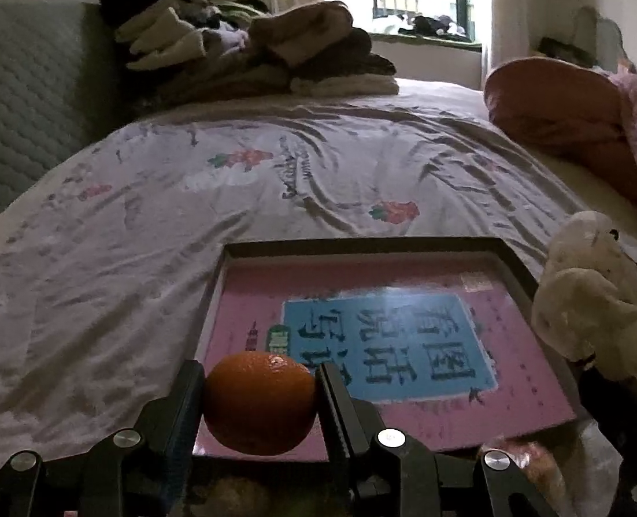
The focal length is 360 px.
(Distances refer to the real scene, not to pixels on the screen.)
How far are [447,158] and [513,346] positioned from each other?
416 millimetres

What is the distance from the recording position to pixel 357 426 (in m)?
0.080

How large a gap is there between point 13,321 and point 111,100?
40.21 inches

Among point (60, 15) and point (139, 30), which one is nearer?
point (60, 15)

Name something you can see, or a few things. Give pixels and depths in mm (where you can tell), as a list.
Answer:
- wide bed (108,299): 305 mm
- pink quilt (616,137)
- shallow dark-rimmed box (360,245): 355 mm
- pink book (389,345): 272 mm

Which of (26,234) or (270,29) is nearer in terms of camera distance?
(26,234)

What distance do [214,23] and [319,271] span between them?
126.2 centimetres

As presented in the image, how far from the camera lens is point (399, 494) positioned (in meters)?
0.056

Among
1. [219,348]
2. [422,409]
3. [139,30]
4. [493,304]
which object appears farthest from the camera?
[139,30]

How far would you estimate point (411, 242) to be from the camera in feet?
1.167

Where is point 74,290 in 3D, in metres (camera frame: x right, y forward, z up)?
(-0.257, 0.315, -0.032)

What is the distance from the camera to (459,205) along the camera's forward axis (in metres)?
0.468

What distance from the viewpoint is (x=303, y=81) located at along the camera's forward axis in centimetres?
109.8

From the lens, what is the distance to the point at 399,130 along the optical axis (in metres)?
0.704

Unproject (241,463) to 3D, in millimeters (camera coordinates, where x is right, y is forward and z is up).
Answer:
(-38, 165, -110)

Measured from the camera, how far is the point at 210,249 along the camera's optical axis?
0.380 metres

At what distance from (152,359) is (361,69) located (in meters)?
1.163

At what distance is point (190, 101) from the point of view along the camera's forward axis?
3.661 ft
